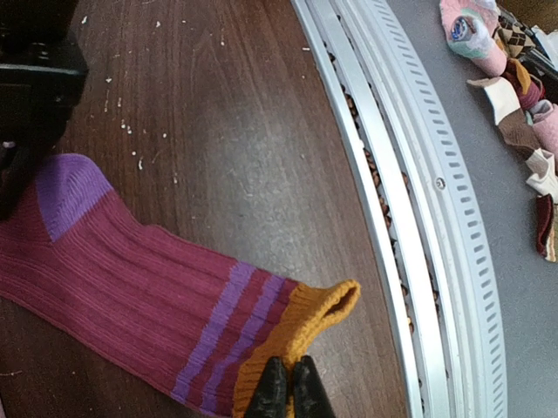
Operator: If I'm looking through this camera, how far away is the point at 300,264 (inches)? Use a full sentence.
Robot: The point at 300,264 is at a depth of 6.7 inches.
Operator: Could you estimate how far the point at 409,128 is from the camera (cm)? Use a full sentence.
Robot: The point at 409,128 has a depth from the camera of 22.5 centimetres.
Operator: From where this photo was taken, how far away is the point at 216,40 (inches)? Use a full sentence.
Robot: Seen from the camera, the point at 216,40 lies at a depth of 7.4 inches.
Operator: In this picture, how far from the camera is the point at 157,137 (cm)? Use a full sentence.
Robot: The z-distance from the camera to the point at 157,137 is 16.0 centimetres.
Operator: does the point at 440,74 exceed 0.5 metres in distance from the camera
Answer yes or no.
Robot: No.
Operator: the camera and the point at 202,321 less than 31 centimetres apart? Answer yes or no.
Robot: Yes.
